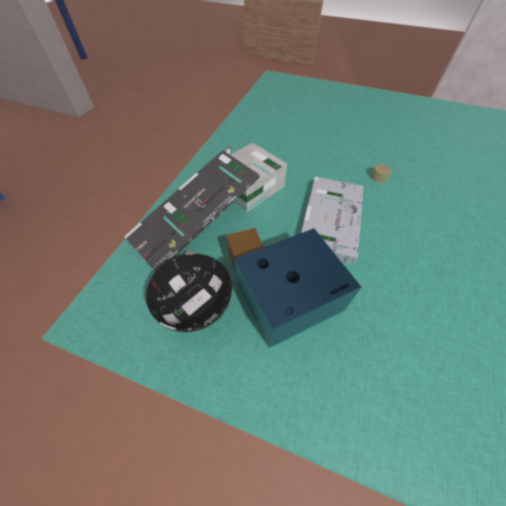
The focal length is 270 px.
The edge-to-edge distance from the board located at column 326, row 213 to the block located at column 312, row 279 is 6 millimeters.
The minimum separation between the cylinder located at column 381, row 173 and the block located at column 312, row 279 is 253 millimeters.
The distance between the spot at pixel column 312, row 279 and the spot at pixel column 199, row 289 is 168 millimeters.
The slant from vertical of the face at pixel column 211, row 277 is 37 degrees.
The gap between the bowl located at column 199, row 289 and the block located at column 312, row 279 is 12 millimeters.
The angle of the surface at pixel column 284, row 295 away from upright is 90 degrees.
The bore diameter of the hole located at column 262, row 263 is 17 millimeters.
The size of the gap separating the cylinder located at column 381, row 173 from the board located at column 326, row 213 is 55 millimeters.
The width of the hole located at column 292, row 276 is 19 millimeters.
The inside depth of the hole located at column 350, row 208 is 10 millimeters.
